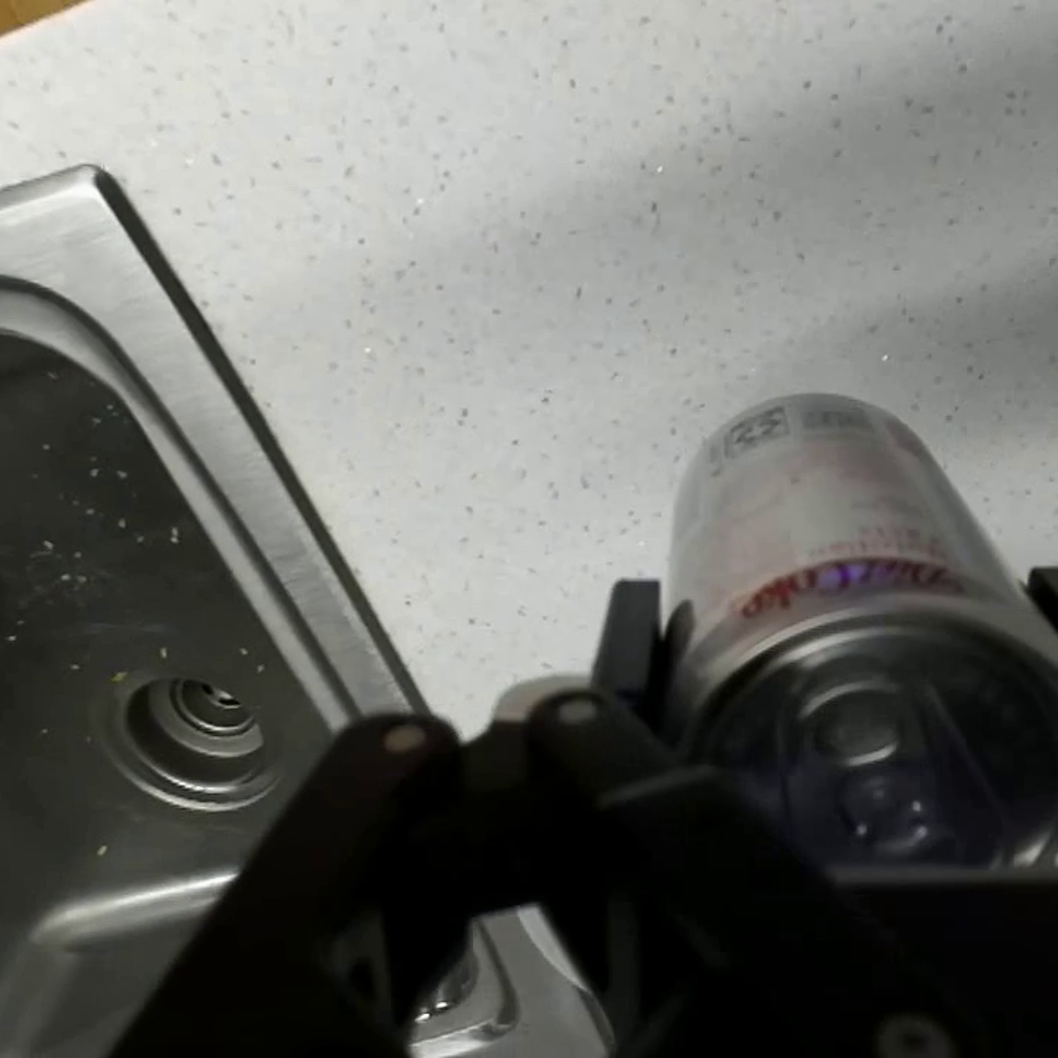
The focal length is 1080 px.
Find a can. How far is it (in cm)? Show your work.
Pixel: (876, 692)
Edge pixels: (672, 624), (1056, 633)
Size in pixels = √((1056 - 672)² + (633 - 624)²) = 384 px
Real size ≈ 5.1 cm
Distance from the camera = focal length · real size / size in pixels = 1080 · 5.1 / 384 = 14.3 cm
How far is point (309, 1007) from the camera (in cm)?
8.2
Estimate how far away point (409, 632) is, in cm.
45.5
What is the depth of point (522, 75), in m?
0.34
